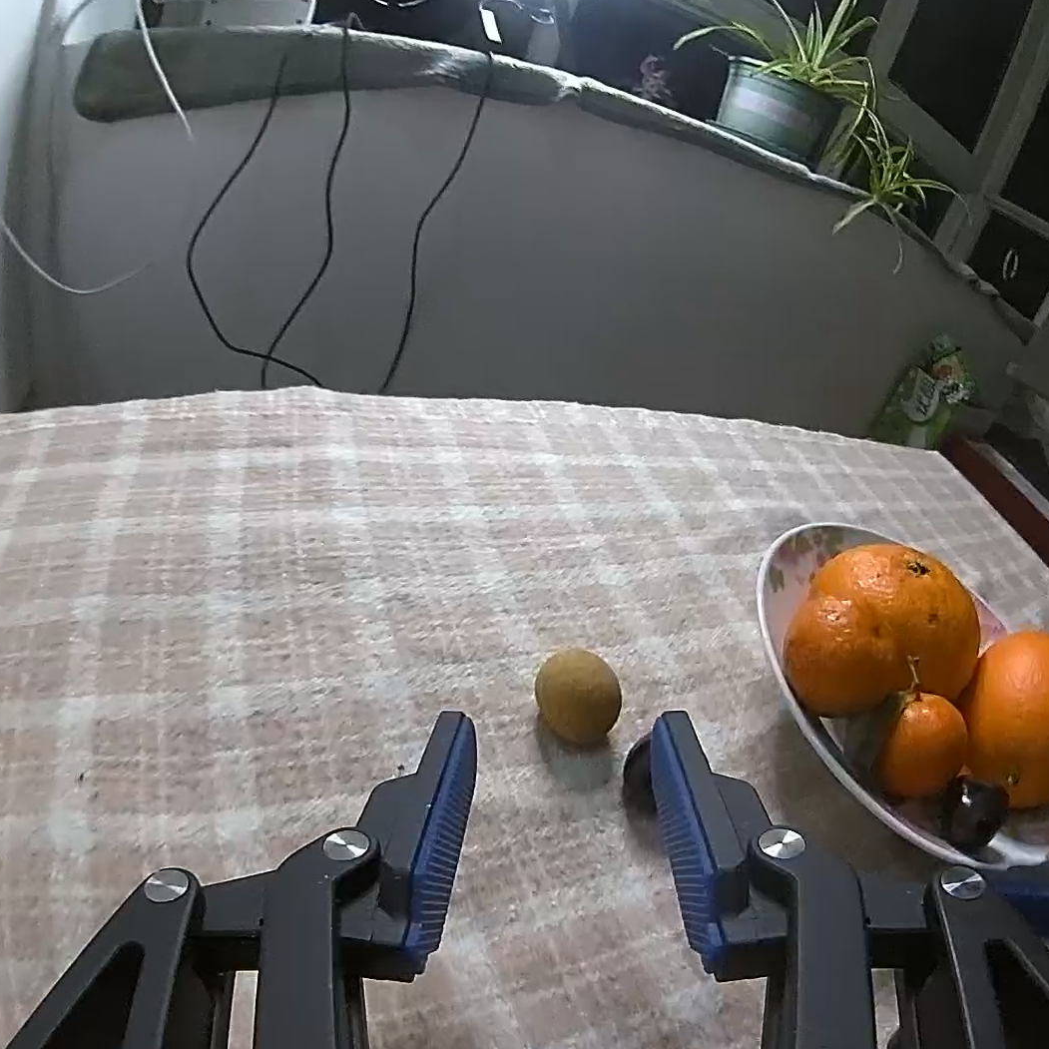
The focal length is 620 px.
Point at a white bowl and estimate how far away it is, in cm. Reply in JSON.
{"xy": [782, 574], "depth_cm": 23.4}
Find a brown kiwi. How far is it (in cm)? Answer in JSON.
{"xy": [577, 697], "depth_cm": 17.6}
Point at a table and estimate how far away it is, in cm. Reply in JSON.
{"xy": [178, 607], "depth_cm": 17.0}
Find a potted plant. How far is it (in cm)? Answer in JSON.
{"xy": [786, 88], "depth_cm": 52.0}
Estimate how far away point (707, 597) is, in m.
0.255
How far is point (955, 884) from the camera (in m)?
0.062
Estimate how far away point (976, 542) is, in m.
0.412
